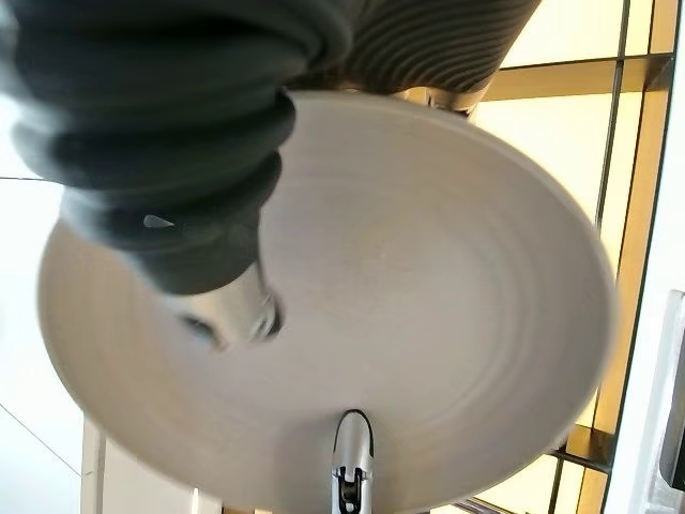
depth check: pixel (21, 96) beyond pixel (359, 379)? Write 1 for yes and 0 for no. 0
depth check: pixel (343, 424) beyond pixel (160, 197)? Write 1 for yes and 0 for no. 1
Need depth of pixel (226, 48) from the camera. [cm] Estimated at 4.7 cm.
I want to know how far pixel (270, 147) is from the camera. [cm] Around 6.2 cm.
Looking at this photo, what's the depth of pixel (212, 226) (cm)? The camera is 6.3 cm from pixel (212, 226).
